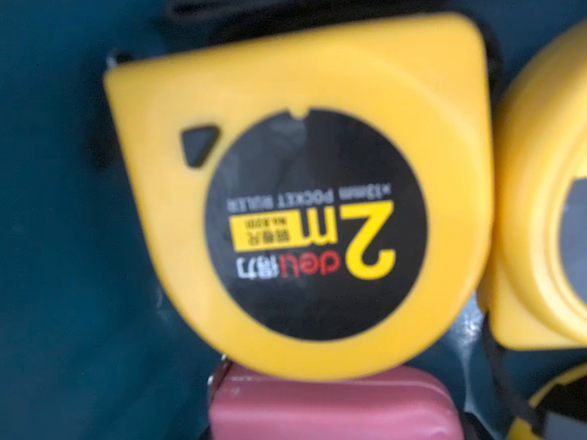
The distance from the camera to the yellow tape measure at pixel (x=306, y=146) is 5.0 cm.
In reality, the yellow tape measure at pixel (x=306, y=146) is 5.4 cm wide.
